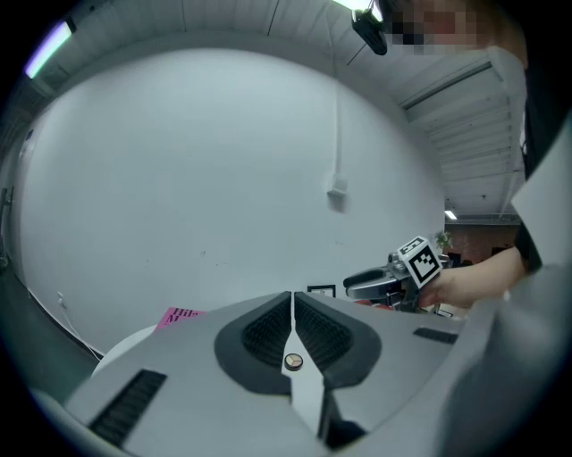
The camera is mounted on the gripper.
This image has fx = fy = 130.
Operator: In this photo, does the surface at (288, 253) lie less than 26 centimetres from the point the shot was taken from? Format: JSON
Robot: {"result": false}
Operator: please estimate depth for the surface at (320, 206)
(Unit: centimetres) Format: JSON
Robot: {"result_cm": 59}
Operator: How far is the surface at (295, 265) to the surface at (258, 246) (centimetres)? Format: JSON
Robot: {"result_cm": 18}
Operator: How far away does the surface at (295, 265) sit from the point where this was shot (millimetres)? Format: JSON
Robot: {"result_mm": 561}
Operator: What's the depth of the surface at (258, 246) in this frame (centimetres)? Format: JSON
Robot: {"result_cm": 51}
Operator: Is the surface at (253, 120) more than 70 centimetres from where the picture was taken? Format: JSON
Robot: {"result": false}
